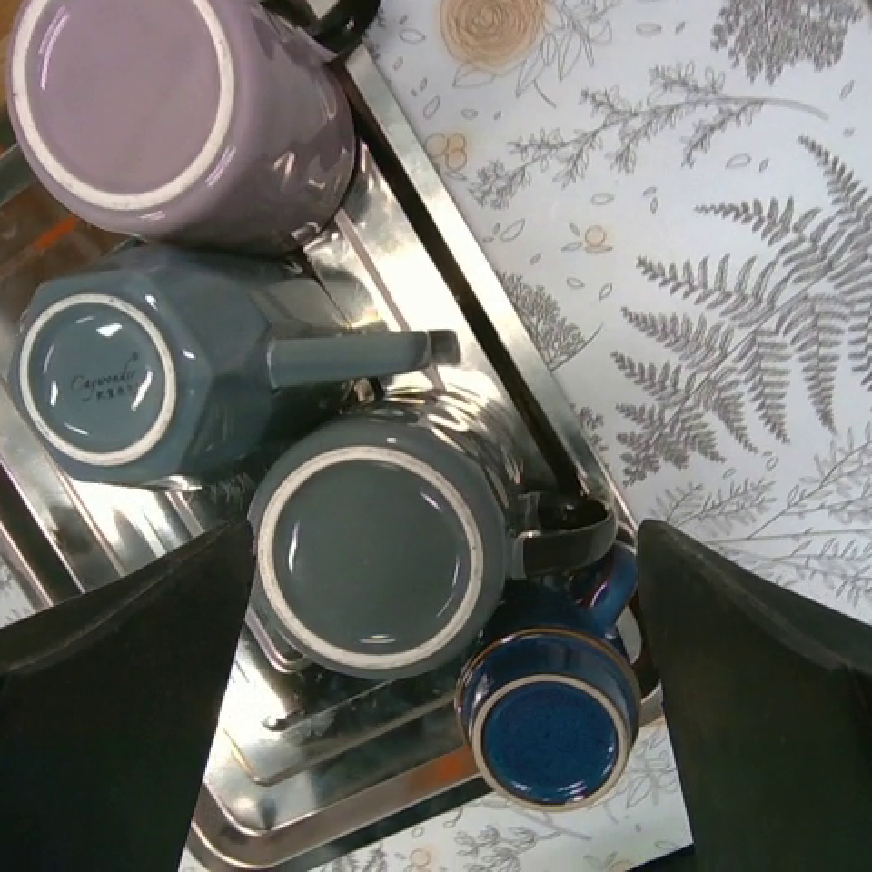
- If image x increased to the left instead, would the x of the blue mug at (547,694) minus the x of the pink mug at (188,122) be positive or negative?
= negative
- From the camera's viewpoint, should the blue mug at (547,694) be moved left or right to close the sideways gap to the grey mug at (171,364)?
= left
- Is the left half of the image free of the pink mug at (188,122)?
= no
